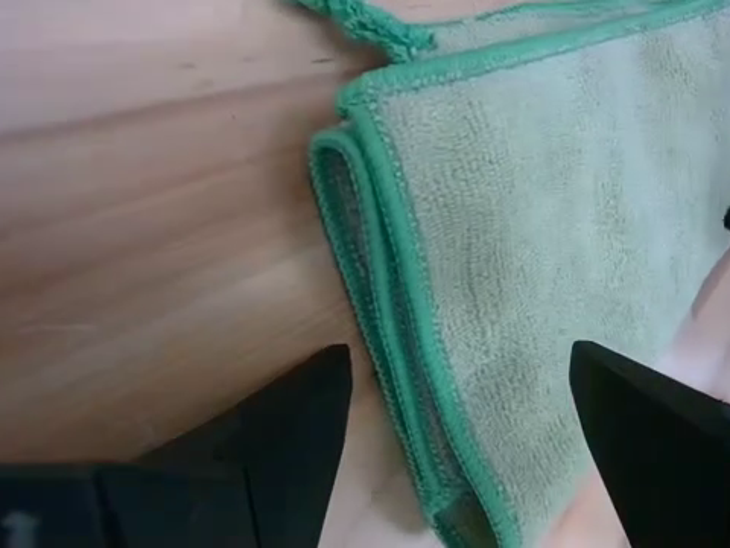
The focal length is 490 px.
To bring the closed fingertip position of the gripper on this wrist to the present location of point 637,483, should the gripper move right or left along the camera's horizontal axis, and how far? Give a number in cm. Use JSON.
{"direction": "right", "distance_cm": 2.4}

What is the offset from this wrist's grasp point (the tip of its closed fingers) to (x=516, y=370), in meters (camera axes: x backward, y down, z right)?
(-0.012, 0.004, 0.017)

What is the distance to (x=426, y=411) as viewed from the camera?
109 millimetres

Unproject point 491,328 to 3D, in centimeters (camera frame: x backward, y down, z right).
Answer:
(-11.4, 1.3, 3.0)

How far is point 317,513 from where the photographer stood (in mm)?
85

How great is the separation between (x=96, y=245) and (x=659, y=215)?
17.8 centimetres

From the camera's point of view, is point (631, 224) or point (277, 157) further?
point (631, 224)

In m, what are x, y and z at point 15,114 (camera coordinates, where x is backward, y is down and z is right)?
(-0.074, -0.022, -0.049)

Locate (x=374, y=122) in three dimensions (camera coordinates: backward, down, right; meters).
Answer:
(-0.091, -0.028, 0.002)

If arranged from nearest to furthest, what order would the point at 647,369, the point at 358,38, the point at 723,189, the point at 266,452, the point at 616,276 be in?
the point at 266,452 → the point at 647,369 → the point at 358,38 → the point at 616,276 → the point at 723,189

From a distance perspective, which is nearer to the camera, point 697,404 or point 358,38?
point 697,404

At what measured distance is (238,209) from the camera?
95 mm

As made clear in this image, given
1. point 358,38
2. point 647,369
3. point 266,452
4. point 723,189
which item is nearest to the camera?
point 266,452

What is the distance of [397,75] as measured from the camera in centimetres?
9.3

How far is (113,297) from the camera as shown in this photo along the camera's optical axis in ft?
0.269

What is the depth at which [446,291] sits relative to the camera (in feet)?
0.340

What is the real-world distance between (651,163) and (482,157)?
0.096 m

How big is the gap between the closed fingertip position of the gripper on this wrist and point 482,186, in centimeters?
4.0

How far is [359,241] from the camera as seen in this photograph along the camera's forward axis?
0.106 meters

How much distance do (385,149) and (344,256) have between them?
0.085 ft

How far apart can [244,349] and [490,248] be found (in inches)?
2.27

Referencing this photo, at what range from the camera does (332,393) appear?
0.090 meters

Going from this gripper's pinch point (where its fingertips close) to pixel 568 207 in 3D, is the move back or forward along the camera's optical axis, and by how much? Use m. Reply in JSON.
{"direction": "forward", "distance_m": 0.024}

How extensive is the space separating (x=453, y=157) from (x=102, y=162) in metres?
0.064

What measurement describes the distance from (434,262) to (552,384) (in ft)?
0.190

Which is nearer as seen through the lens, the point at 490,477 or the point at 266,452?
the point at 266,452

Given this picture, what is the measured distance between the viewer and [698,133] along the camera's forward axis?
19.1cm
